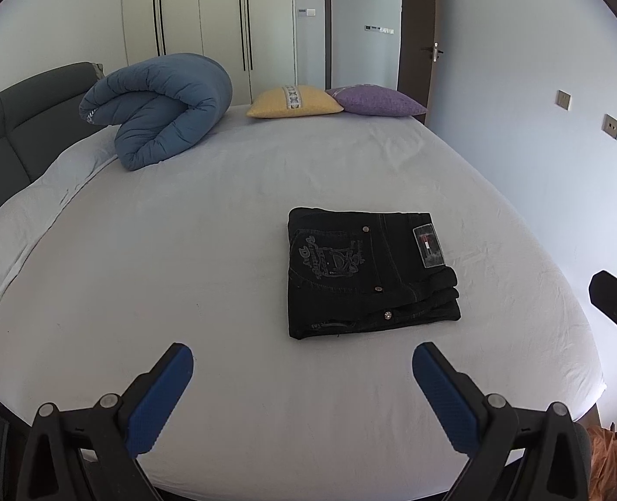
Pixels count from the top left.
(1) What distance separates the yellow cushion at pixel (293, 101) from the camera? Use cm. Leave out the unit.
Solution: 120.2
(2) please estimate depth for the purple cushion at pixel (376, 101)
Use cm. Leave out the unit.
Solution: 116.4
(3) Is the rolled blue duvet at pixel (159, 108) less than 40 cm away from where the picture was taken? Answer yes or no.
Solution: No
(4) depth of point (280, 129)
Use cm. Leave out the unit.
Solution: 109.2
(5) From where this photo was taken, how far away is the white bed sheet at pixel (214, 270)? Use cm. Leave out the unit.
Solution: 50.9
(6) Determine the additional camera distance of point (259, 45) over point (287, 449). Use cm. Leave out the unit.
Solution: 171.9
(7) Tell me the distance from the camera to point (213, 162). Use cm. Leave out the unit.
Solution: 88.4
